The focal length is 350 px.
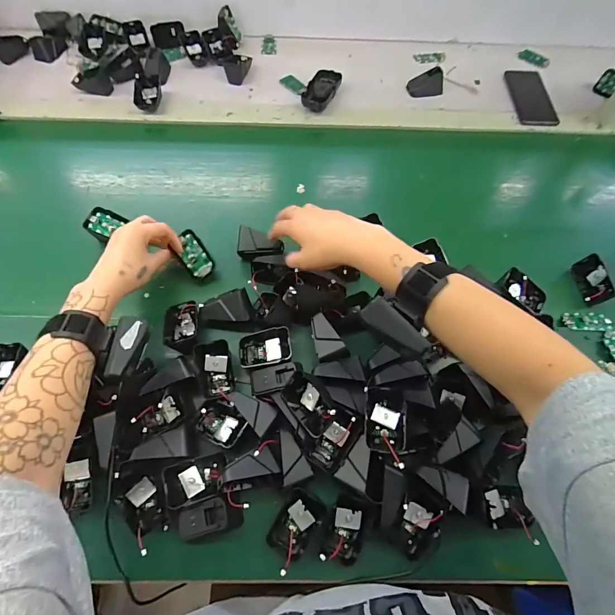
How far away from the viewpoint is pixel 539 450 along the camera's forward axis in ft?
0.887

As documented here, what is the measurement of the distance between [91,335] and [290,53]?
0.730 meters

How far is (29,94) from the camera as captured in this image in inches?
27.34

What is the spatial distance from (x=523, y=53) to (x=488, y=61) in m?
0.088

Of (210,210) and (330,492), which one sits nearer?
(330,492)

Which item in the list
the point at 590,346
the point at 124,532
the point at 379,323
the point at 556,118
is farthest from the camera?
the point at 556,118

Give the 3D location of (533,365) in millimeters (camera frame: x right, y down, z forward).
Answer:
(181, 46, 285)

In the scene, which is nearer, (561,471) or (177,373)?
(561,471)

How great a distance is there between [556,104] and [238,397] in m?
0.835

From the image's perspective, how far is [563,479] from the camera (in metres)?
0.240

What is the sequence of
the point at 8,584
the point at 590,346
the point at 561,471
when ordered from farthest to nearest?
the point at 590,346 → the point at 561,471 → the point at 8,584

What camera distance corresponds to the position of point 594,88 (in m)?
0.728

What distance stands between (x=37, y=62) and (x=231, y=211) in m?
0.583

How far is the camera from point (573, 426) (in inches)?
9.75

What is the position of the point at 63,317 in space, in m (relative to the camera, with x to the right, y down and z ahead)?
(-0.247, 0.010, 0.358)

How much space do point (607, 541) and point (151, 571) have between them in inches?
15.77

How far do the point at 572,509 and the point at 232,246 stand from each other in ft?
1.608

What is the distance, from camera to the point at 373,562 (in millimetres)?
369

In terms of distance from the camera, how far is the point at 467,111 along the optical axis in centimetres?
68.3

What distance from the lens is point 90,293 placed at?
38.7cm

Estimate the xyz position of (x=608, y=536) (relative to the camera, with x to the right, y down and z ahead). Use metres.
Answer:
(0.173, 0.132, 0.204)

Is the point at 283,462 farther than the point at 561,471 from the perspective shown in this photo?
Yes

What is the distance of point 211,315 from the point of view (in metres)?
0.464
